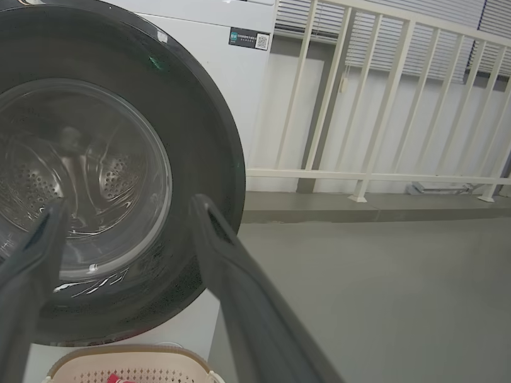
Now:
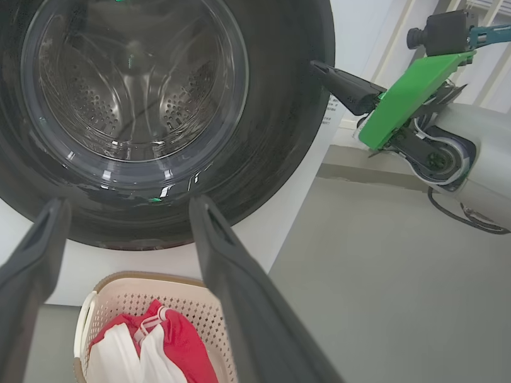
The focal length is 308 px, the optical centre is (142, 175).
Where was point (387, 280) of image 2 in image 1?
[331, 311]
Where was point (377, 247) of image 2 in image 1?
[318, 281]
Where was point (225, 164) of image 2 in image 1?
[160, 229]
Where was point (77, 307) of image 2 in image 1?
out of view
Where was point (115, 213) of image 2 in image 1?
[65, 290]
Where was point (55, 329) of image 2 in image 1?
out of view
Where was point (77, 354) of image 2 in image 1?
out of view
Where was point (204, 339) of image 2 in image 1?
out of view
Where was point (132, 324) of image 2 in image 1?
out of view
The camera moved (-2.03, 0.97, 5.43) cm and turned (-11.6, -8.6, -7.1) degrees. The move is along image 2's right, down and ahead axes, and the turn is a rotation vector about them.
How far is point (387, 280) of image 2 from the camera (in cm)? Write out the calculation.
Match in image 1: (331, 311)
Lens distortion: too large to triangulate
Estimated depth ≈ 84.4 cm
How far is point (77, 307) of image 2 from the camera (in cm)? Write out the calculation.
Match in image 1: out of view, so can't triangulate
Estimated depth ≈ 63.8 cm
